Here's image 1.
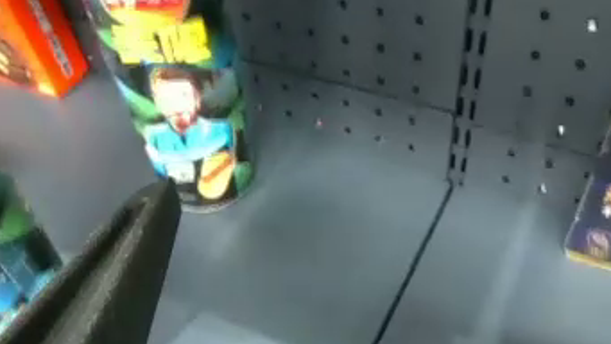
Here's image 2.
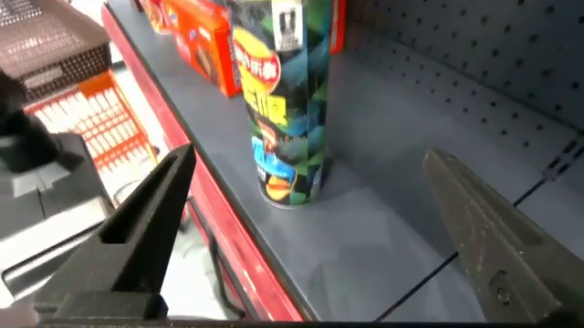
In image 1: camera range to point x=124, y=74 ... 0.36 m
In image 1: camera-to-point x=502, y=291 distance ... 0.36 m
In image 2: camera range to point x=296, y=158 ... 0.25 m
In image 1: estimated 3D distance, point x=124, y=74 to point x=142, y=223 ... 0.27 m
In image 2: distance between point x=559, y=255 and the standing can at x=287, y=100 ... 0.16 m
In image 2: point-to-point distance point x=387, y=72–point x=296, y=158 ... 0.27 m
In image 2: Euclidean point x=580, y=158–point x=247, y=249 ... 0.35 m
